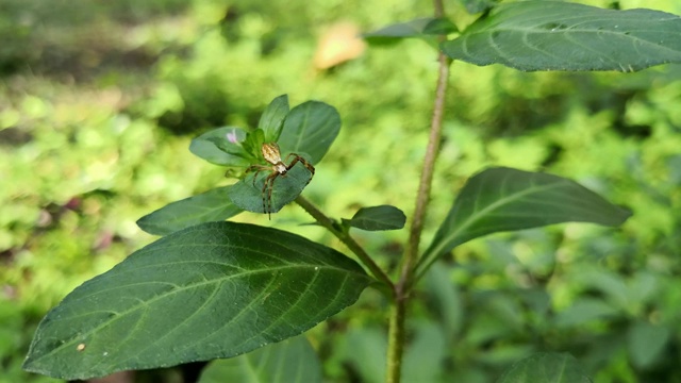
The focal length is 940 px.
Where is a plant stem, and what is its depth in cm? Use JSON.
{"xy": [345, 240], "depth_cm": 23.5}
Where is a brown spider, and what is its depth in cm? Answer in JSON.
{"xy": [276, 171], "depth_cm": 21.2}
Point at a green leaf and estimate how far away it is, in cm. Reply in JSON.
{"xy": [516, 207], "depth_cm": 27.5}
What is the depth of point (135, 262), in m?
0.211
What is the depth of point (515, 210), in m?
0.274
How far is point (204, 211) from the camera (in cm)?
23.2
